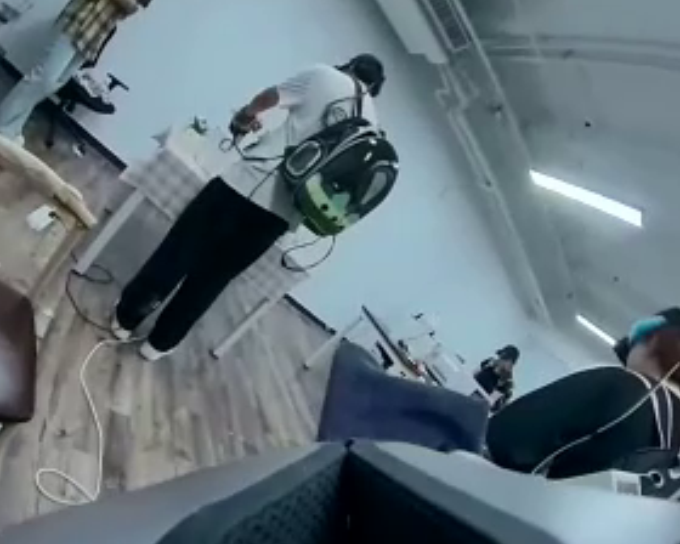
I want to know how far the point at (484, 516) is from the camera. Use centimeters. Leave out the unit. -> 6.5
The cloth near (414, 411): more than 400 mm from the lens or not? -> nope
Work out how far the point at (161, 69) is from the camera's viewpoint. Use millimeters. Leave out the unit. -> 2729
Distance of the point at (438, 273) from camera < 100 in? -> nope
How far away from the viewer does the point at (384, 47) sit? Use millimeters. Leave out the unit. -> 3334
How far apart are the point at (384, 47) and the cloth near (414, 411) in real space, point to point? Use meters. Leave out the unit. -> 3.939
